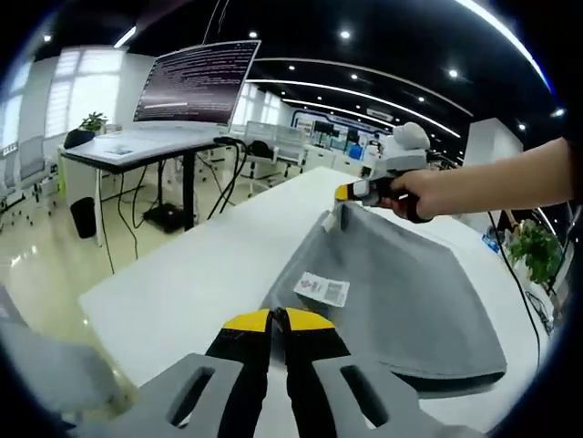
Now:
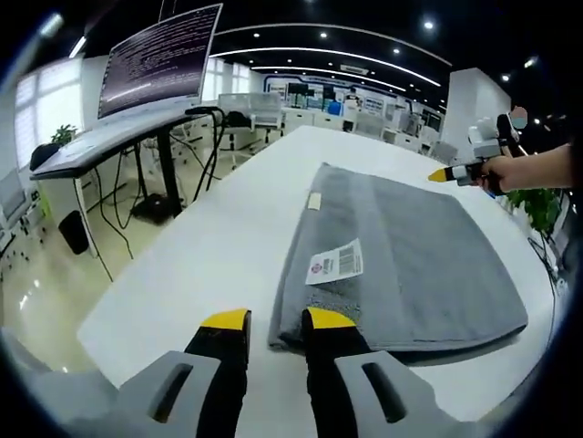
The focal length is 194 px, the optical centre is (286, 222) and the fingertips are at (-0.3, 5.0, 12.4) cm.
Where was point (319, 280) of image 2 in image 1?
[305, 294]
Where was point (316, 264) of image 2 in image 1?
[306, 280]
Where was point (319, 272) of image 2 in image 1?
[307, 287]
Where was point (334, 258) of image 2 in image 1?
[323, 285]
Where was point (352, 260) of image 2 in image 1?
[338, 293]
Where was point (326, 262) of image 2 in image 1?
[315, 283]
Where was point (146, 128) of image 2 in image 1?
[178, 147]
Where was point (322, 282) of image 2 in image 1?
[307, 296]
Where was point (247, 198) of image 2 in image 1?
[256, 225]
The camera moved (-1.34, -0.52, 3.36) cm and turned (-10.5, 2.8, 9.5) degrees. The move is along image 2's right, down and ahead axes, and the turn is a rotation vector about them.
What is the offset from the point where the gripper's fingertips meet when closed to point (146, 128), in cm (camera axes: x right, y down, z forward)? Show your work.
Match in image 1: (178, 147)
Lens distortion: too large to triangulate
Depth ≈ 17.1 cm
Right of the camera ≈ -17.3 cm
Down from the camera ≈ -11.6 cm
From the fingertips = (right, down, depth) - fingertips = (-17.3, -11.6, 17.1) - (-0.3, 5.0, 12.4) = (-17.0, -16.6, 4.7) cm
Would the fingertips close on that exact spot? no
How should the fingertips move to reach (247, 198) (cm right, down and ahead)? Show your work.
Match in image 1: (256, 225)
Lens distortion: small
With the camera's turn undone = (256, 225) rotated by (10.5, -2.8, -9.5) degrees = (244, 195)
Shift in x = 244 - 247 = -3 px, too small to triangulate
Depth ≈ 26.4 cm
Right of the camera = (x - centre x) * depth / focal length = (247 - 286) * 26.4 / 194 = -5.3 cm
Down from the camera = (y - centre y) * depth / focal length = (198 - 222) * 26.4 / 194 = -3.3 cm
From the fingertips = (right, down, depth) - fingertips = (-5.3, -3.3, 26.4) - (-0.3, 5.0, 12.4) = (-5.0, -8.3, 14.0) cm
Would the fingertips close on that exact spot? no
